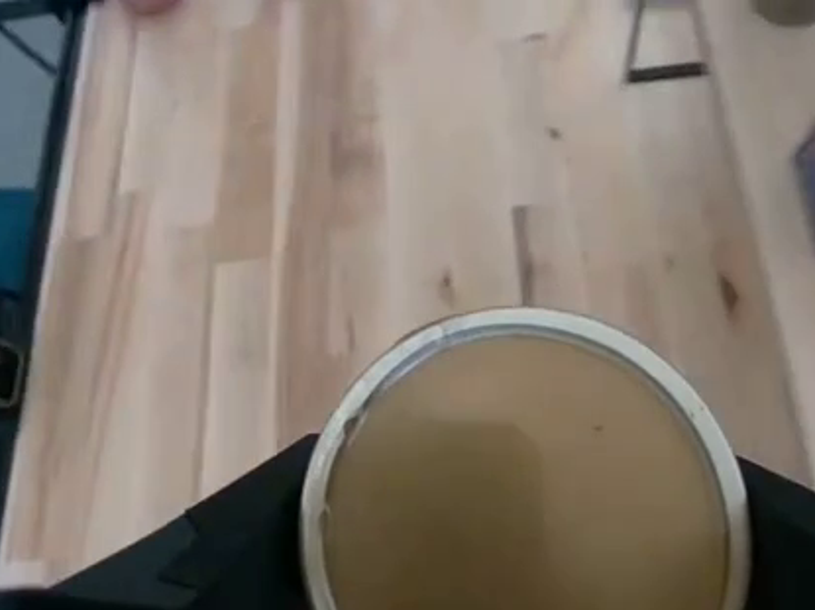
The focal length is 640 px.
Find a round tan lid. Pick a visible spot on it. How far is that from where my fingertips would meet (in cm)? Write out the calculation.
Where the fingertips would meet: at (514, 467), depth ≈ 10.9 cm
Round tan lid: at (525, 507), depth ≈ 8.2 cm
Ahead = object depth - fingertip depth = 8.2 - 10.9 = -2.7 cm
Right of the fingertips ≈ -0.1 cm
Down from the fingertips ≈ 0.1 cm
Straight-line distance = √(ahead² + right² + down²) = √((-2.7)² + (-0.1)² + 0.1²) = 2.7 cm
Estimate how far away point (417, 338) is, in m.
0.09
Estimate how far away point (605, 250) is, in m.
0.44
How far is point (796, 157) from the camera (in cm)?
27.9
